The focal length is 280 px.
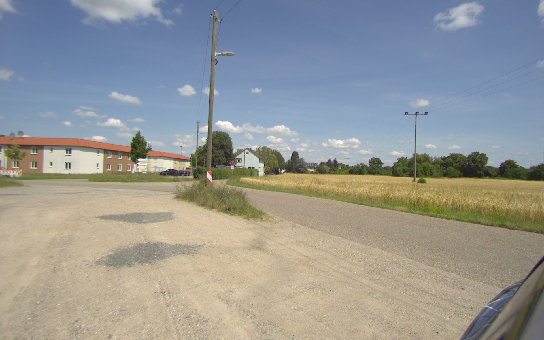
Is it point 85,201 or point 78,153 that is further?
point 78,153

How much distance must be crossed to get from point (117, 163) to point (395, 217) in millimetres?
72113

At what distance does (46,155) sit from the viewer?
5634cm

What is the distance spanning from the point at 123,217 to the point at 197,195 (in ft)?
12.1

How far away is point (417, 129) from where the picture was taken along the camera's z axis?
5084cm

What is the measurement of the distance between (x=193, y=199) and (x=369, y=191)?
862 cm

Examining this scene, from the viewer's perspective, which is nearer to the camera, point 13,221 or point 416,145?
point 13,221

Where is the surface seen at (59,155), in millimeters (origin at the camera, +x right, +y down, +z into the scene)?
(-41505, -2073, 56041)

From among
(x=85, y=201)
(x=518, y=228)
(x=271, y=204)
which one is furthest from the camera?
(x=85, y=201)

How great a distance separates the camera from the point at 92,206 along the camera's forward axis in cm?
1034

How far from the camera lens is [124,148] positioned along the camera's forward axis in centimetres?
7249

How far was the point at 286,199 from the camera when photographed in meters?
12.6

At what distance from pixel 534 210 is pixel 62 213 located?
14466 mm

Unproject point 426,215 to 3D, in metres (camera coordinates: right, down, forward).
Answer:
(4.97, 1.48, 8.86)

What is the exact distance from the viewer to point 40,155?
56445 mm

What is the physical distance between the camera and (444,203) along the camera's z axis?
1068cm

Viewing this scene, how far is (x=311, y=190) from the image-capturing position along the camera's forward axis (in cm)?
1681

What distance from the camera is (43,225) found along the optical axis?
689 cm

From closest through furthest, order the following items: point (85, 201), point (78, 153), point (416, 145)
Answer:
1. point (85, 201)
2. point (416, 145)
3. point (78, 153)

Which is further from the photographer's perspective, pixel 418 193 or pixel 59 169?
pixel 59 169

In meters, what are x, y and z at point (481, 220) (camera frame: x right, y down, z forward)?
(6.21, 1.52, 8.21)

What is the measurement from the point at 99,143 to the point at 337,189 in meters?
65.5

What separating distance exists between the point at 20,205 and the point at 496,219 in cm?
1606
